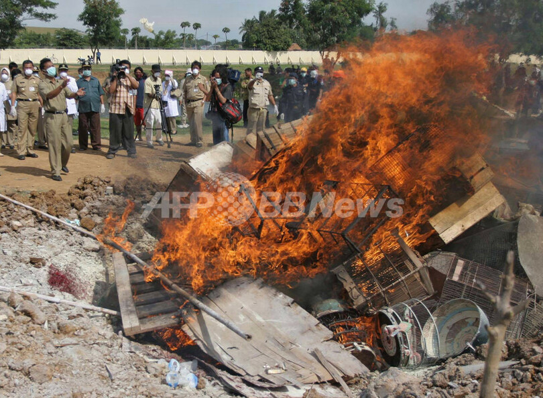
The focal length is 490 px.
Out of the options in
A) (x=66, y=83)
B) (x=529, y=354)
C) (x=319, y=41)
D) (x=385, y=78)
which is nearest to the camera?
(x=529, y=354)

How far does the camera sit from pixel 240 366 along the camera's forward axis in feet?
16.8

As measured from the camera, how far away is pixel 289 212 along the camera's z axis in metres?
6.76

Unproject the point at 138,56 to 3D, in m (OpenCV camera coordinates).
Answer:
(-13.11, -14.04, 48.09)

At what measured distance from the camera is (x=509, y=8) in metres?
11.6

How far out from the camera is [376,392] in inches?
184

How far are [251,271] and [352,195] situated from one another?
1.70 m

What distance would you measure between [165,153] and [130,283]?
6.14 metres

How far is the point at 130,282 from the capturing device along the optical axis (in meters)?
6.55

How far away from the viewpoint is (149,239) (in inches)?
330

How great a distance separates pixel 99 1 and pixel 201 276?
37.7 meters

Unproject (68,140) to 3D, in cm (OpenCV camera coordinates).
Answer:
(-386, -112, 929)

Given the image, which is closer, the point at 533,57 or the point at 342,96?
the point at 342,96

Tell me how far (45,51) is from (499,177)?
45.7 meters

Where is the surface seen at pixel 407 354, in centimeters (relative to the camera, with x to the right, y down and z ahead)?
(149, 170, 535)

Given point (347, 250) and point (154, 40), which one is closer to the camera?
point (347, 250)

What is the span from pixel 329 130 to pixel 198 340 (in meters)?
3.43

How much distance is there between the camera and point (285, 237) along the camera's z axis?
665 cm

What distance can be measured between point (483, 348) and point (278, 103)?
1456cm

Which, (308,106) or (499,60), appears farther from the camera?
(308,106)

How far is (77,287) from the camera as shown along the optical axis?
6707mm

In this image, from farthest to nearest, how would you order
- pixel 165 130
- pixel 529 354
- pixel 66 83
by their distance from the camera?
pixel 165 130, pixel 66 83, pixel 529 354

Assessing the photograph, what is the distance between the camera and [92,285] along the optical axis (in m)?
6.96
